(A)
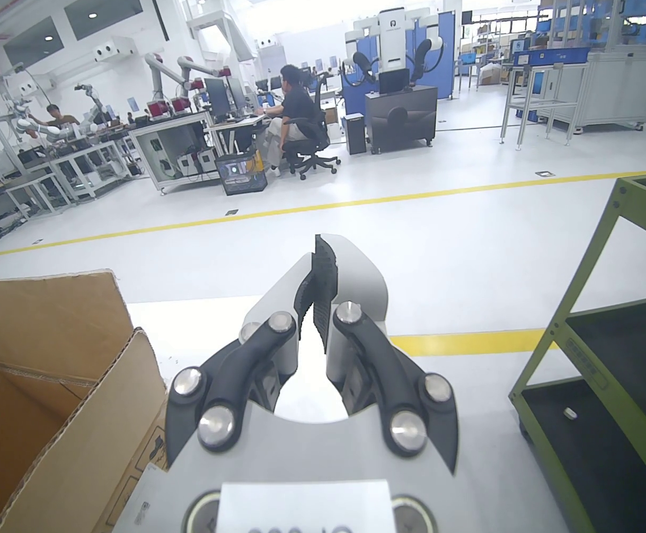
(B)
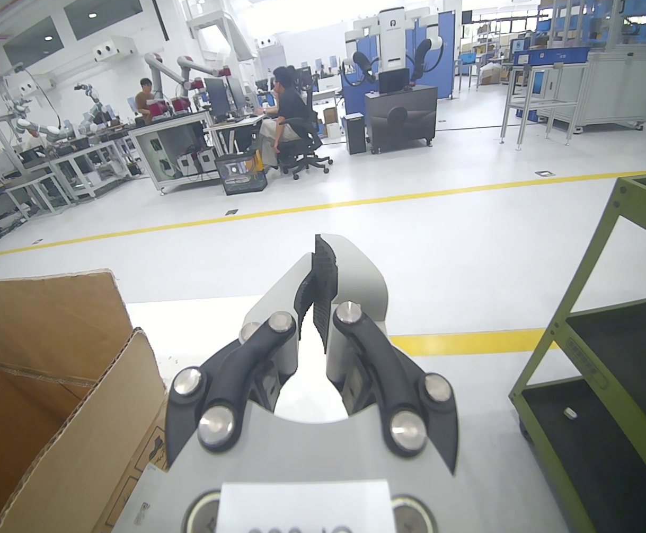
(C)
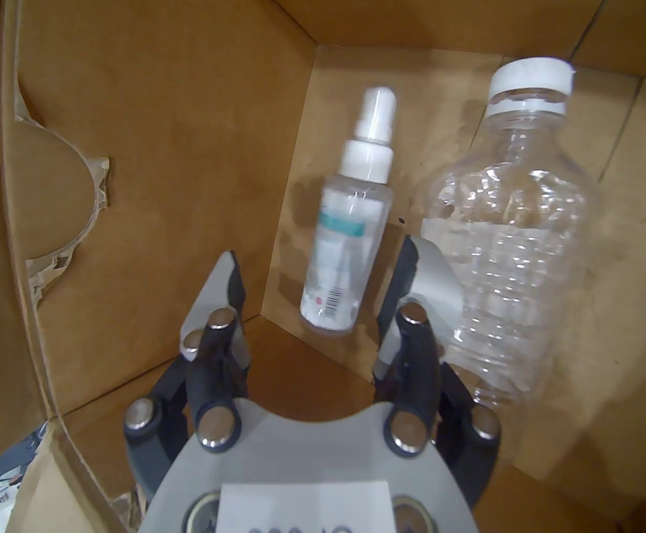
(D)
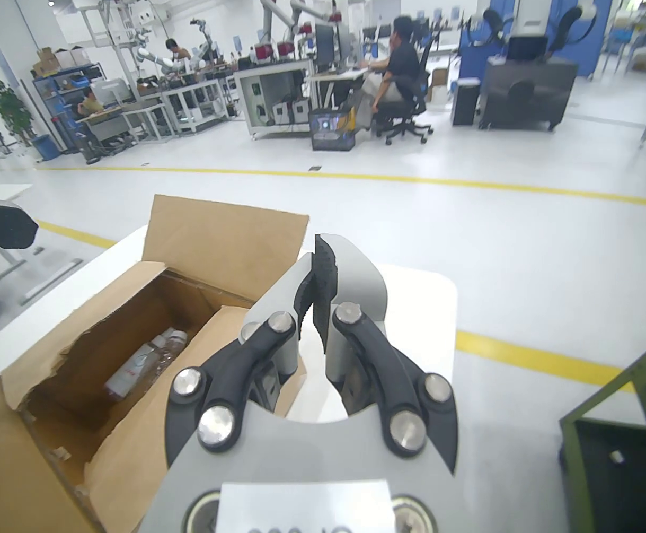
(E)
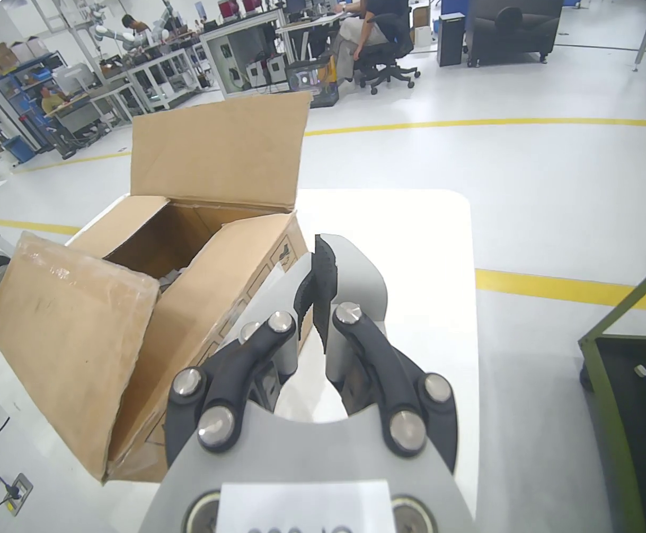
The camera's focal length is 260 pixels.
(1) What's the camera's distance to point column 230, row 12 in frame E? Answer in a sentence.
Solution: The scene depth at point column 230, row 12 in frame E is 2.76 m.
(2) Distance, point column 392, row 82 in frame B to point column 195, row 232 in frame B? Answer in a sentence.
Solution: The estimated distance from point column 195, row 232 in frame B to point column 392, row 82 in frame B is 2.81 m.
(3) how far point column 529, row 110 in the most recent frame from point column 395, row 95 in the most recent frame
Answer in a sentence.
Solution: Point column 529, row 110 in the most recent frame and point column 395, row 95 in the most recent frame sit about 1.23 m from each other.
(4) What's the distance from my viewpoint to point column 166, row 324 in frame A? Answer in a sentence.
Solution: The picture puts point column 166, row 324 in frame A at a depth of 0.54 m.
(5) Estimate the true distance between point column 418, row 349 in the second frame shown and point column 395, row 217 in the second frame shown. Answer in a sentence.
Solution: The actual distance between point column 418, row 349 in the second frame shown and point column 395, row 217 in the second frame shown is close to 1.15 m.
